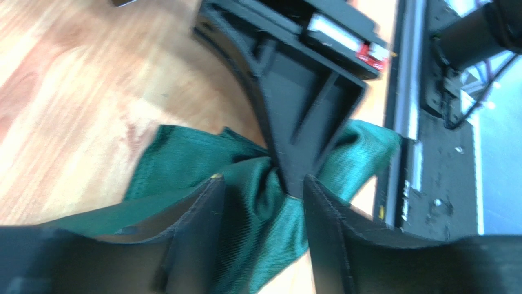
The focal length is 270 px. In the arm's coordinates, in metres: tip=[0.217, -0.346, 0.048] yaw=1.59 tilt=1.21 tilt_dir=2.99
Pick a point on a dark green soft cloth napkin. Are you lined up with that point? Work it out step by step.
Dark green soft cloth napkin: pixel (187, 154)
Going straight down, the gripper lands at: (246, 189)
Gap right in the image ≈ -0.039 m
Gap up in the image ≈ 0.022 m
Image right, in the arm's axes = (cos(yaw), sin(yaw)) = (cos(1.59), sin(1.59)) = (-0.019, 1.000)
Image up, in the arm's axes = (-sin(yaw), cos(yaw)) = (-1.000, -0.019)
Move = gap right * image right + gap up * image up = -0.039 * (-0.019, 1.000) + 0.022 * (-1.000, -0.019) = (-0.021, -0.039) m
New position = tip + move = (0.217, -0.346) + (-0.021, -0.039) = (0.196, -0.385) m
Length of the move = sqrt((-0.021)^2 + (-0.039)^2) = 0.044 m
Lined up (within 0.02 m)? 0.044 >= 0.02, so no
